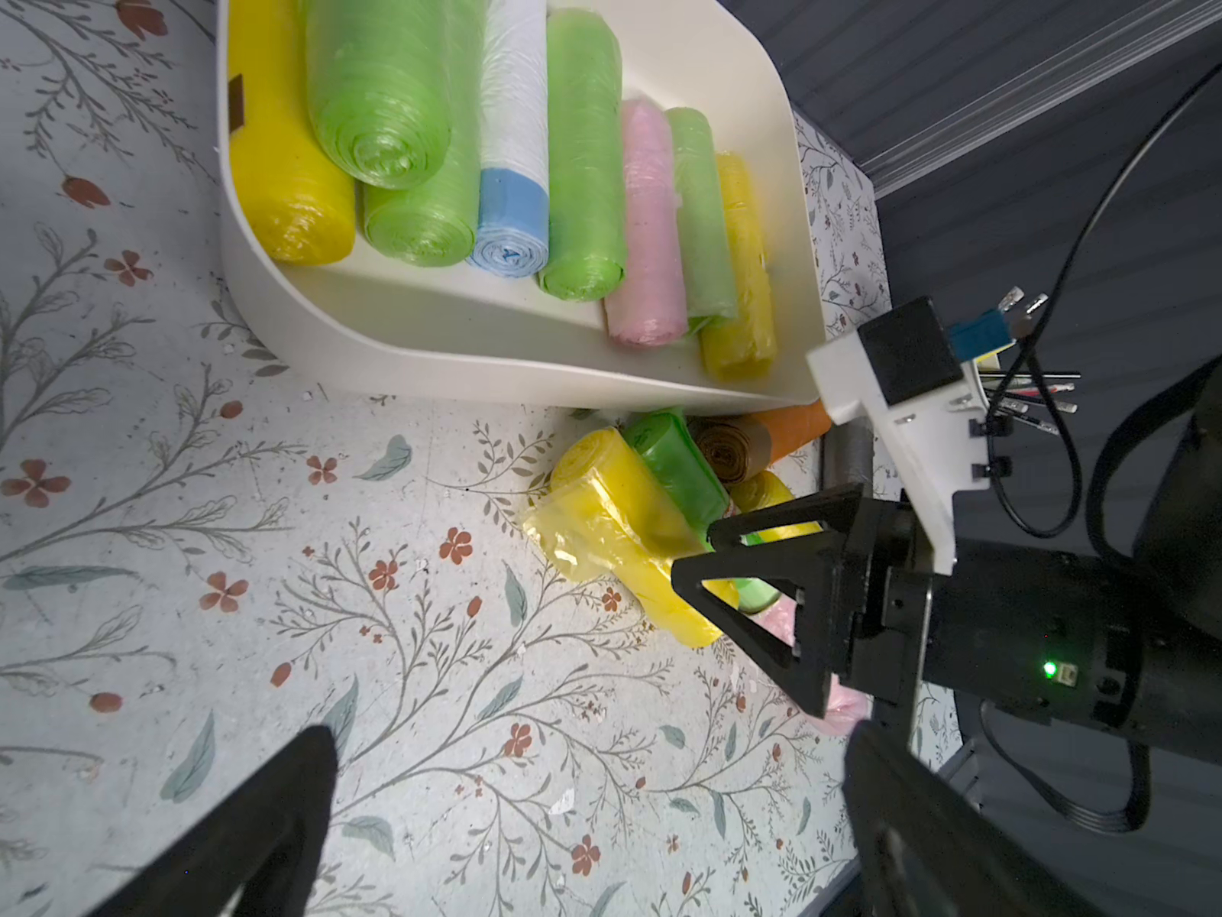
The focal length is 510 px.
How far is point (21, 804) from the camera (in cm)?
15.1
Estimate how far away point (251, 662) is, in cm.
19.1
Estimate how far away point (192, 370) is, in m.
0.193
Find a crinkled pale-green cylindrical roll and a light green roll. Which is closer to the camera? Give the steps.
Crinkled pale-green cylindrical roll: pixel (696, 170), depth ≈ 34.4 cm
Light green roll: pixel (375, 43), depth ≈ 16.8 cm
Comparison: 16.8 < 34.4
Closer to the camera: light green roll
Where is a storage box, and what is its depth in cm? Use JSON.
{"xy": [354, 338], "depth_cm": 15.6}
